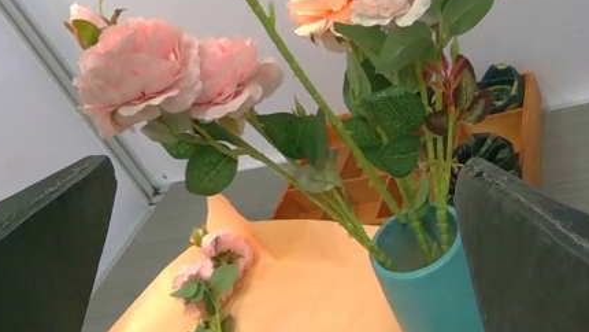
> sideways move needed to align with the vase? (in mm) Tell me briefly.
From here, 90 millimetres right.
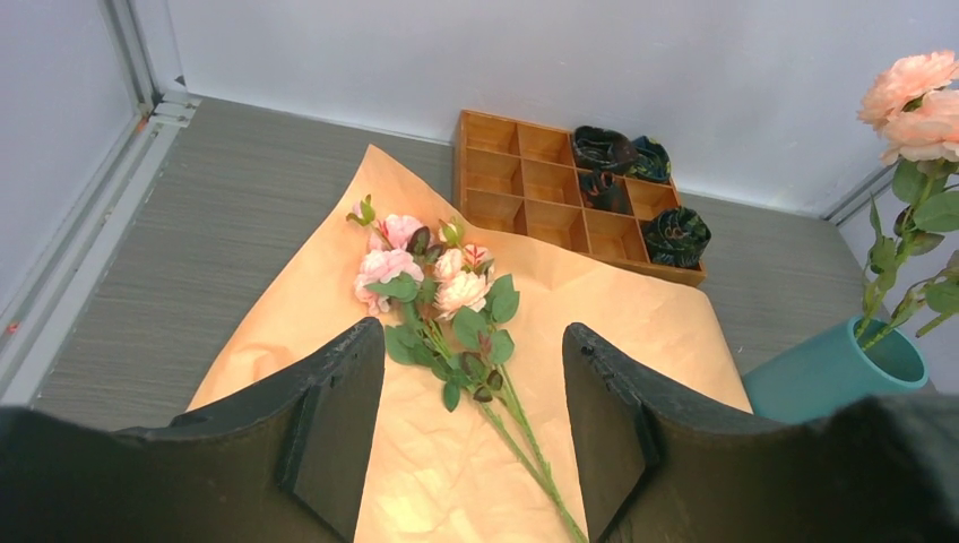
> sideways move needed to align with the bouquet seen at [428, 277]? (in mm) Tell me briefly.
From here, 55 millimetres left.
